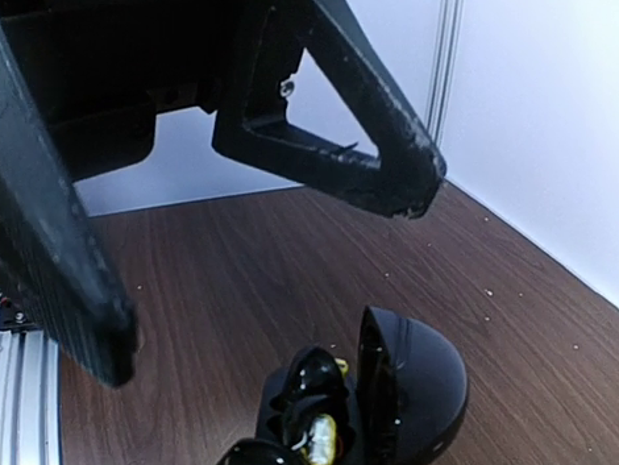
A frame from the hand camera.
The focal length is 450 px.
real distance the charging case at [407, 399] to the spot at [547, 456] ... 0.393 metres
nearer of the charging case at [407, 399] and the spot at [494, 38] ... The charging case at [407, 399]
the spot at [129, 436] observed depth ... 0.345 metres
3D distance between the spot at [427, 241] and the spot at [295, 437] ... 0.620 metres
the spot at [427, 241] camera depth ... 0.659 metres
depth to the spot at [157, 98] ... 0.119 metres
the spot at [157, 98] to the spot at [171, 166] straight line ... 0.611 metres
